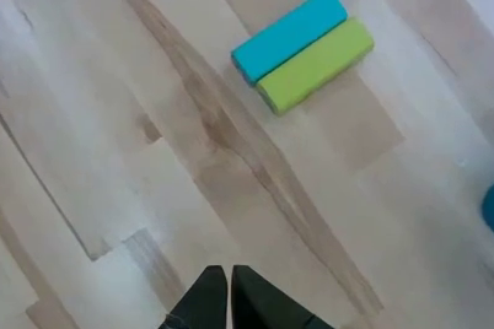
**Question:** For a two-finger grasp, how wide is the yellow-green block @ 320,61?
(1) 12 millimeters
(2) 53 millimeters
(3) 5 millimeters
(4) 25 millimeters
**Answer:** 4

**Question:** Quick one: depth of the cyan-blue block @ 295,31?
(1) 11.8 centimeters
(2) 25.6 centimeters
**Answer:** 2

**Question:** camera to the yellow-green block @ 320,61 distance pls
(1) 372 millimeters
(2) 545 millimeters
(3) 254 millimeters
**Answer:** 3

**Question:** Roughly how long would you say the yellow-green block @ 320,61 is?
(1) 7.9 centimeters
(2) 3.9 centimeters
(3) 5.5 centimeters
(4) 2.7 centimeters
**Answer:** 1

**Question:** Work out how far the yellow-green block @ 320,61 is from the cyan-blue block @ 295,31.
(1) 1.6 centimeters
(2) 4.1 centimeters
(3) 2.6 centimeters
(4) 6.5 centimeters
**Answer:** 3

